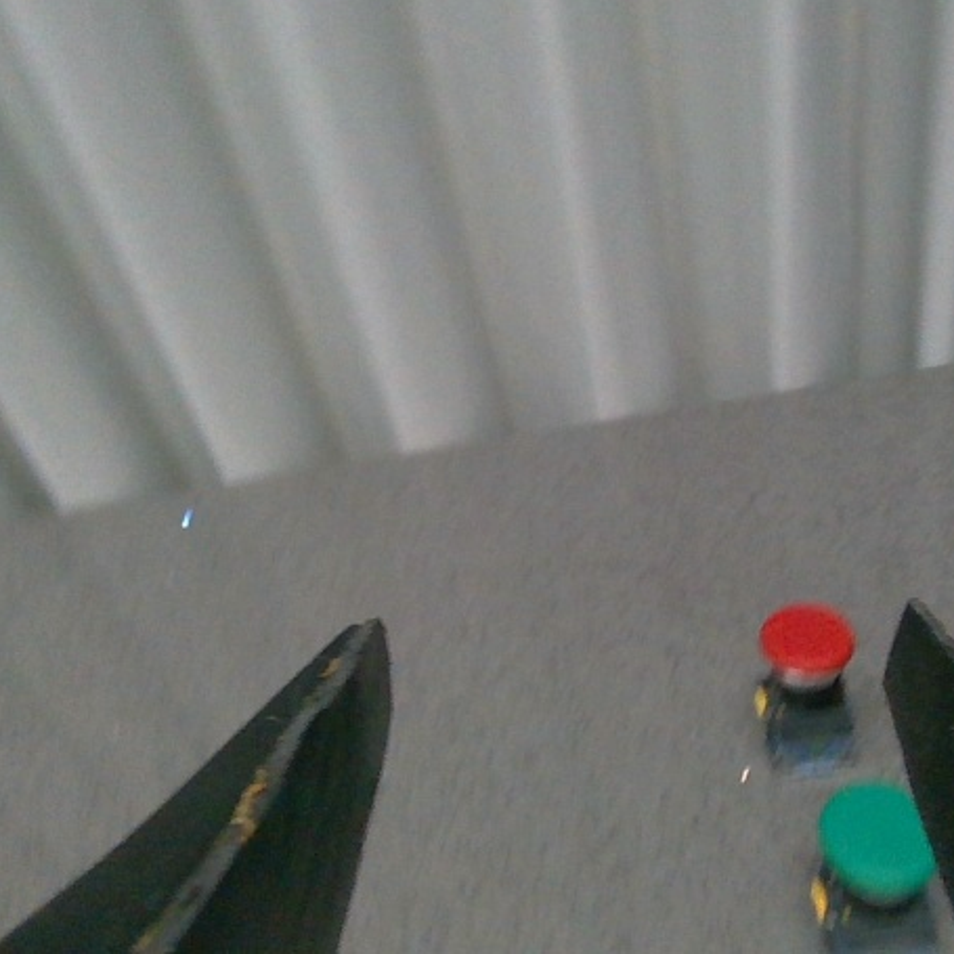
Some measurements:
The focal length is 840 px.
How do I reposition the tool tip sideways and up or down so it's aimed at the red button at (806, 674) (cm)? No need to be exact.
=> 9 cm right and 17 cm down.
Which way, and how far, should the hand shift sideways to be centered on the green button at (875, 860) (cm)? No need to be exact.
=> 9 cm right.
